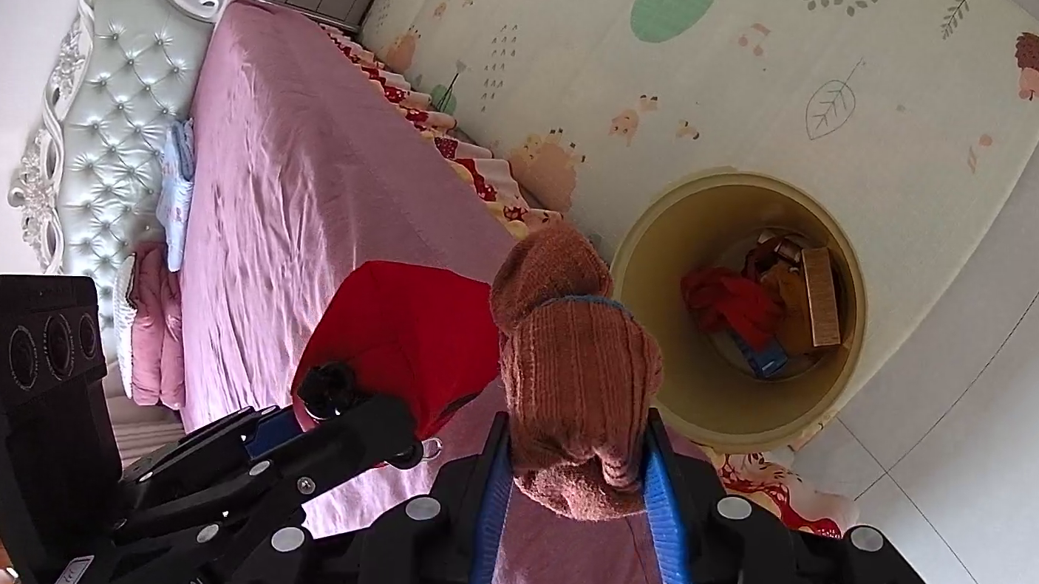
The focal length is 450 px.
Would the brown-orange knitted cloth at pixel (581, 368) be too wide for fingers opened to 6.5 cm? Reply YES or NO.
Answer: NO
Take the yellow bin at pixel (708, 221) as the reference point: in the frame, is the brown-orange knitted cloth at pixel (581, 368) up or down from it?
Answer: down
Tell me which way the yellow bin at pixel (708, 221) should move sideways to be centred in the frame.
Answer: left
